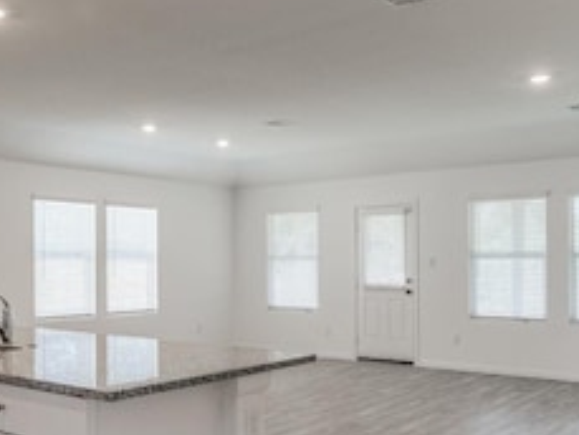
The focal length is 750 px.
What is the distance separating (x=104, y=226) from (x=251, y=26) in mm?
5263

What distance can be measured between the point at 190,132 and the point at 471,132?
2930 millimetres

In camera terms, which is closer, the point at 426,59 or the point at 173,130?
the point at 426,59

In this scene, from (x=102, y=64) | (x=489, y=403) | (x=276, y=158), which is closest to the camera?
(x=102, y=64)

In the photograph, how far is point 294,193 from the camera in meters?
10.4

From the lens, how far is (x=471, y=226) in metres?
8.81

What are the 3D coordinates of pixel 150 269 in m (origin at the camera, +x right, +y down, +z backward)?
(-1.86, 0.70, -9.69)

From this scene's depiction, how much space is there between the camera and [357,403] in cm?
673

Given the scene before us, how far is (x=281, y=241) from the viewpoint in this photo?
1057cm

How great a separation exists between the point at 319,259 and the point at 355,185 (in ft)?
3.59

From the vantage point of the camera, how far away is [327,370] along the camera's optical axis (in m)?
8.71

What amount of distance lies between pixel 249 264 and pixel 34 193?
11.8 feet

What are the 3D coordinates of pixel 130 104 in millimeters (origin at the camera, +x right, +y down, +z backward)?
(-1396, -957, -6437)

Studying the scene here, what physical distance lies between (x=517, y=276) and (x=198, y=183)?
4.41 metres

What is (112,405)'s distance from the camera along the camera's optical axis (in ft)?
7.41

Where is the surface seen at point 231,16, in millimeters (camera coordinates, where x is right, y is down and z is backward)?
(-341, -1109, -4240)

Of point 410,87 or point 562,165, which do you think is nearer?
point 410,87

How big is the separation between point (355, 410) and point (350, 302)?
341 centimetres

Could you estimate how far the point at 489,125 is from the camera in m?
7.72

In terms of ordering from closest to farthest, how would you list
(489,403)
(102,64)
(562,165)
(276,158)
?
(102,64) < (489,403) < (562,165) < (276,158)

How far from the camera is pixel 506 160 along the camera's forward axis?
27.9 ft

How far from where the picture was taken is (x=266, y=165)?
397 inches

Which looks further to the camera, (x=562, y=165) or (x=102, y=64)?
(x=562, y=165)
